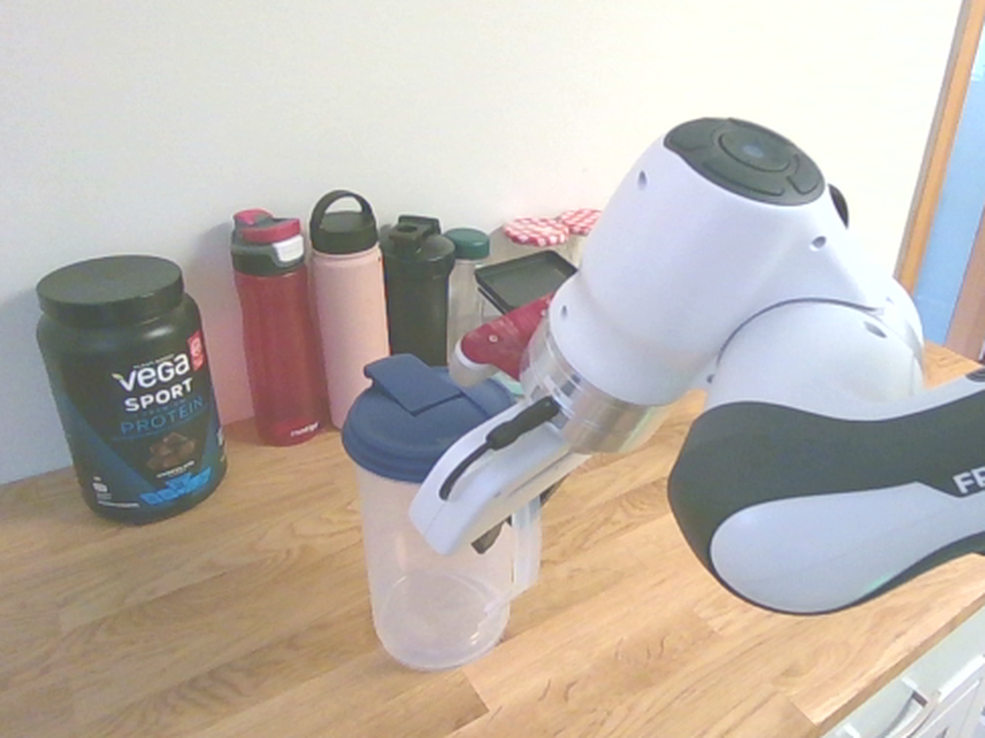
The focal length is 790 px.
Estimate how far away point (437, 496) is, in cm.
40.9
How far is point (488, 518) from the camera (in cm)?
43.2
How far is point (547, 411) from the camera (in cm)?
41.0
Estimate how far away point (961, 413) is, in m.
0.275
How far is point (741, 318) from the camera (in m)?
0.360
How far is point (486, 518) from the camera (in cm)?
42.9
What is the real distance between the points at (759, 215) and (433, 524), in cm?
23.5
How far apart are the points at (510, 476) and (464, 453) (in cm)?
2.6
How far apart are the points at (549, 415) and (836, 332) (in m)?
0.153
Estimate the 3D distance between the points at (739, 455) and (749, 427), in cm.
1.4
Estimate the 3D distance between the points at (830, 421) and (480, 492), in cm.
18.0
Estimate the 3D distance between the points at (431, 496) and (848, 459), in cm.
22.1
